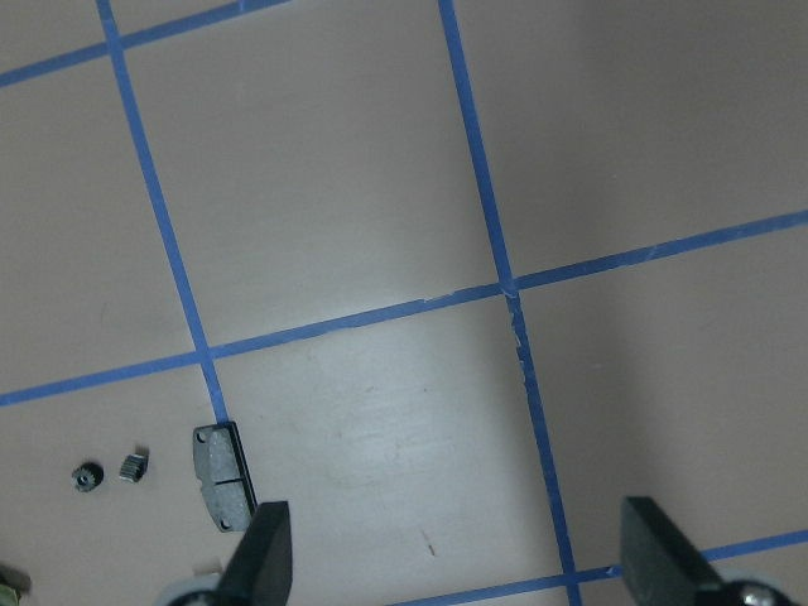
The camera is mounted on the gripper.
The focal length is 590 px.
the small black toothed bearing gear @ 89,476 horizontal side vs hand: Left
forward gap from the fingertips along the tool axis to the small black toothed bearing gear @ 89,476: 29cm
